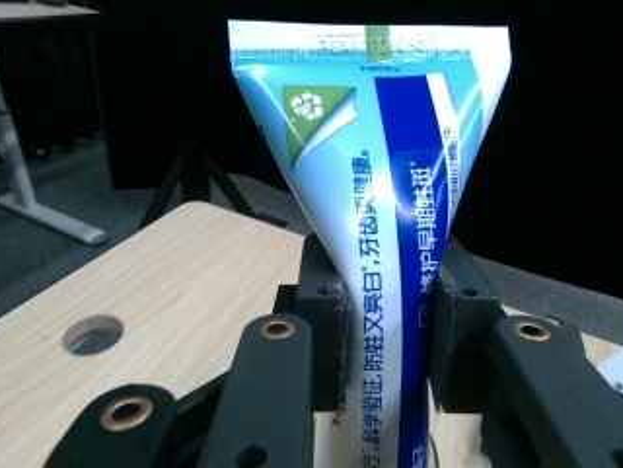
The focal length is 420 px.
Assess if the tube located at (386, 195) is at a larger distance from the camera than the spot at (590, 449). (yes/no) Yes.
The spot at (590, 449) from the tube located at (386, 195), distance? 5.2 cm.
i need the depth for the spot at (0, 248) 151.7 cm.
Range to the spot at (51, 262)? 148.5 cm.
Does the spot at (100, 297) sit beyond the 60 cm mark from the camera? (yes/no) No.
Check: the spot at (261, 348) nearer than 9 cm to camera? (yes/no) Yes.
